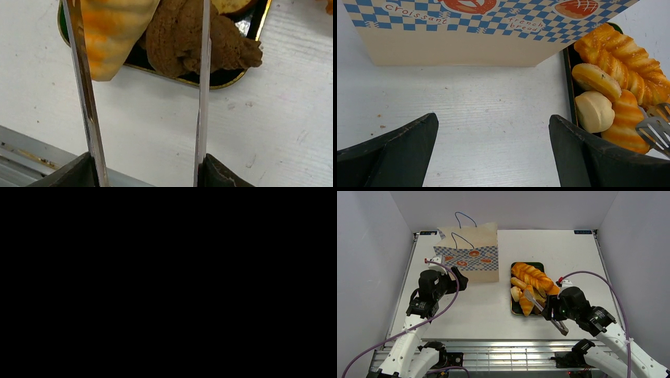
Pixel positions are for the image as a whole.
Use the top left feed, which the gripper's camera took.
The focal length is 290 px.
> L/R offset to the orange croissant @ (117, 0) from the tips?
Around 2.0cm left.
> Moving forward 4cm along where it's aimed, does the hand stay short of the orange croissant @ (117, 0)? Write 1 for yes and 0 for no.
1
